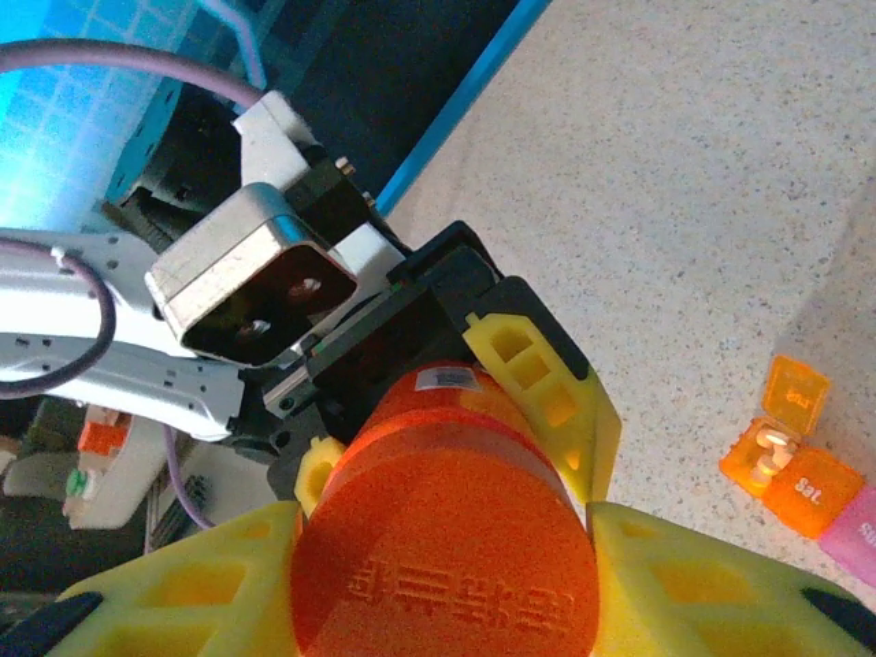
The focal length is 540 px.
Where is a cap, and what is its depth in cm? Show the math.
Position in the image: (445, 561)
Opposite edges: (301, 535), (586, 535)
Apparent size = 586 - 301 = 285 px
Physical size ~ 4.1 cm
Distance = focal length * physical size / apparent size = 540 * 4.1 / 285 = 7.8 cm
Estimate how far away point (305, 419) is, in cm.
17.5
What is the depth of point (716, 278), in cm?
35.9
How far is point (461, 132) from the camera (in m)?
0.659
